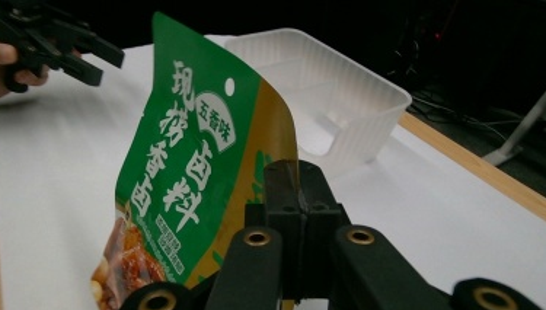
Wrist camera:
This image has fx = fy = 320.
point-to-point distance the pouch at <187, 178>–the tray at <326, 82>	312mm.
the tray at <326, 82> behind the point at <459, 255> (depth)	111mm.
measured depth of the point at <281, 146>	105mm.
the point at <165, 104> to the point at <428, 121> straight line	1852mm.
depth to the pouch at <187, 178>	164mm.
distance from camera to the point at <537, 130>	1777mm.
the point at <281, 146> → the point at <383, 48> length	1705mm.
